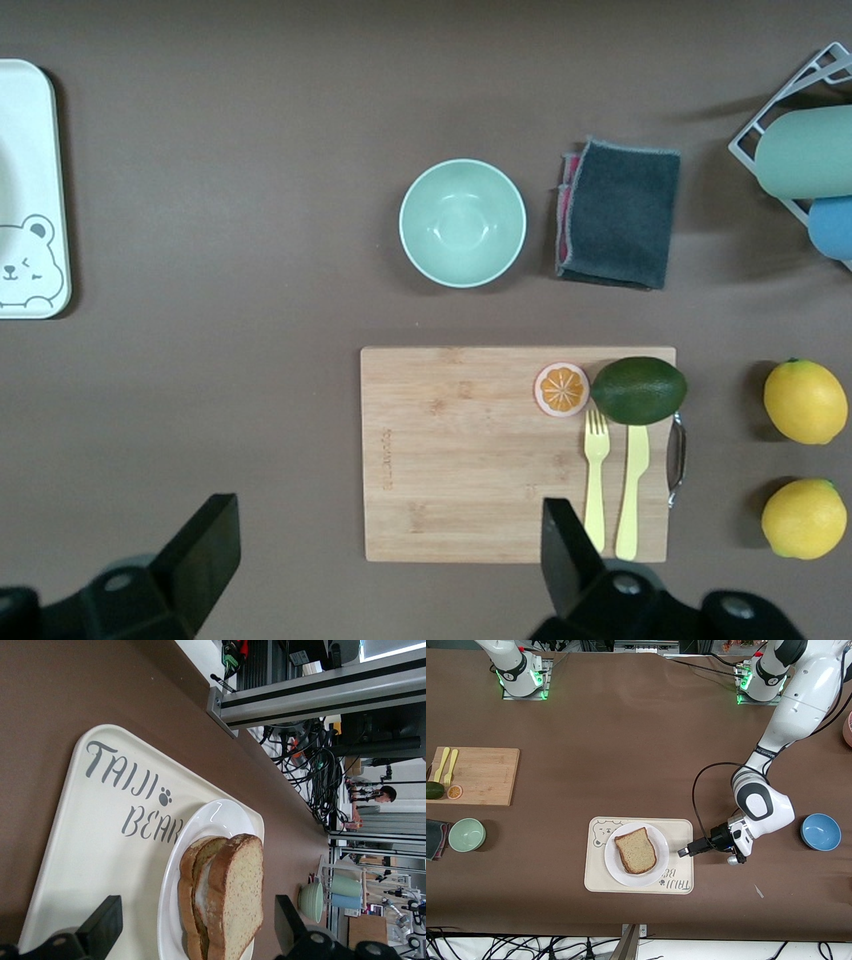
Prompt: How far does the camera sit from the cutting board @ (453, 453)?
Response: 549 mm.

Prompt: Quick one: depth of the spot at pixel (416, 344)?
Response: 552 mm.

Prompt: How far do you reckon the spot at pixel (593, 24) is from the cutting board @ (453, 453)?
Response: 463 mm.

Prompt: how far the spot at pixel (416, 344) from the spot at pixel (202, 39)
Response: 389 mm.

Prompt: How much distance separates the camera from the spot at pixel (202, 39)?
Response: 529 mm.

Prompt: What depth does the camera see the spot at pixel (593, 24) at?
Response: 515 mm.

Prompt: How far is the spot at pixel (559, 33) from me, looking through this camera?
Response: 517 mm.

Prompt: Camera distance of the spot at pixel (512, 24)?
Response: 518 mm.

